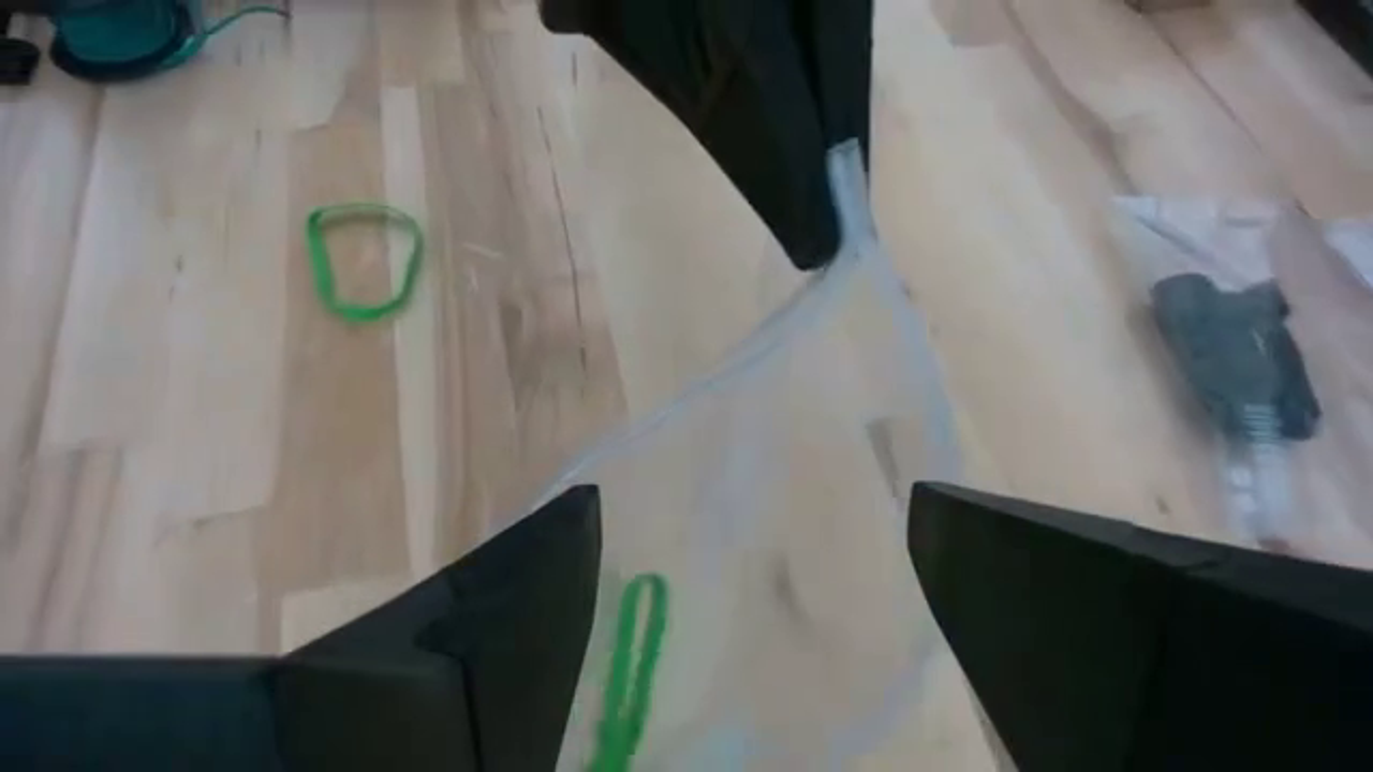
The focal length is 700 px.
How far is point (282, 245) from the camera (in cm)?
30.4
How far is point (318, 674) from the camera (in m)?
0.044
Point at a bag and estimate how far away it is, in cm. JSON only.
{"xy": [764, 633], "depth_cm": 24.0}
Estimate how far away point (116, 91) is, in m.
0.343
